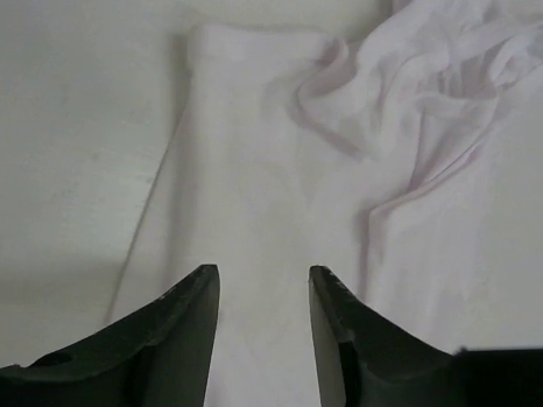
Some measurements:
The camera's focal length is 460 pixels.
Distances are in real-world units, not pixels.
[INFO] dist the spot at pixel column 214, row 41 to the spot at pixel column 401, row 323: 18.7 cm.
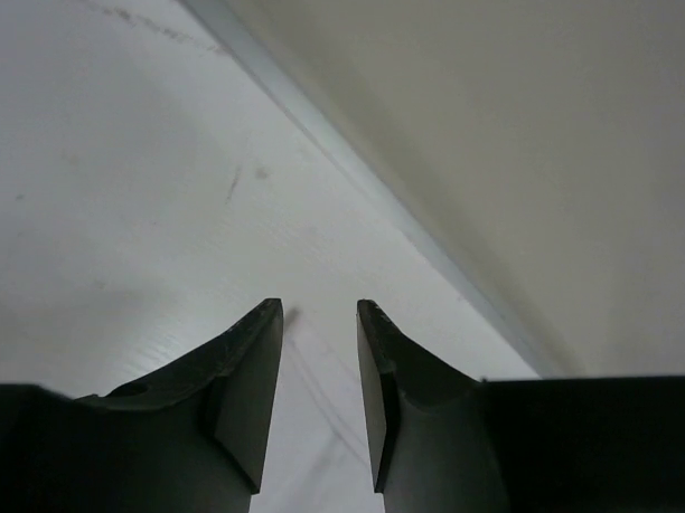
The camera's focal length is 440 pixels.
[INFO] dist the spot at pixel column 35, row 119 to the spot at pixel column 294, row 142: 13.7 cm.
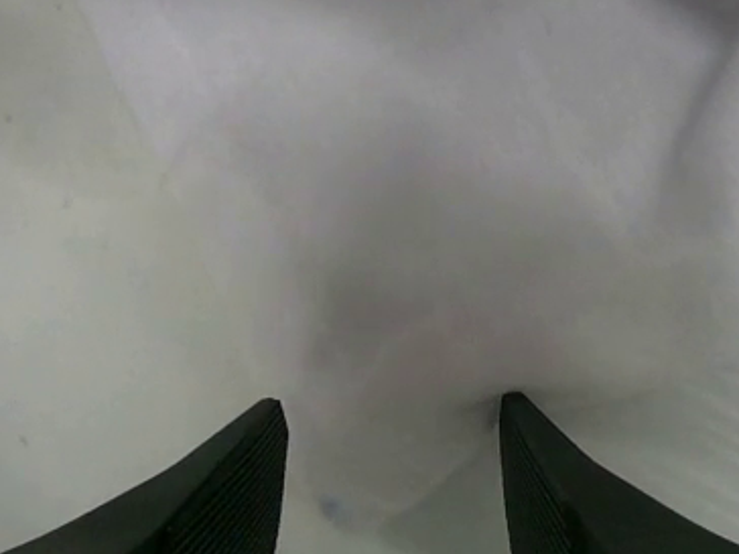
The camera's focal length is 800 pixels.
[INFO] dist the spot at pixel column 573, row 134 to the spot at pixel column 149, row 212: 9.3 cm.
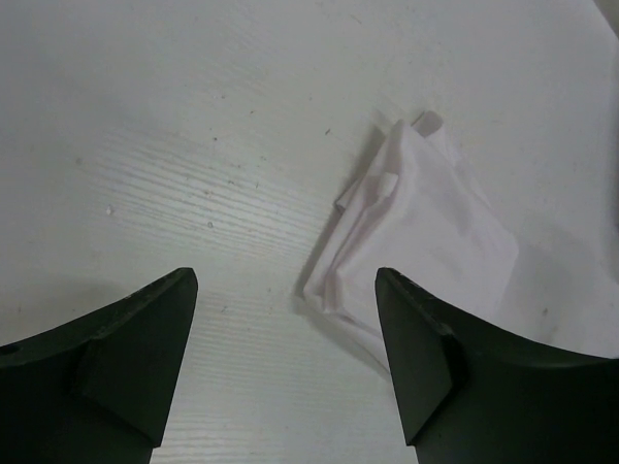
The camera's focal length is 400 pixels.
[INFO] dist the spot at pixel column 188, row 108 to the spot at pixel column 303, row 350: 15.2 cm.
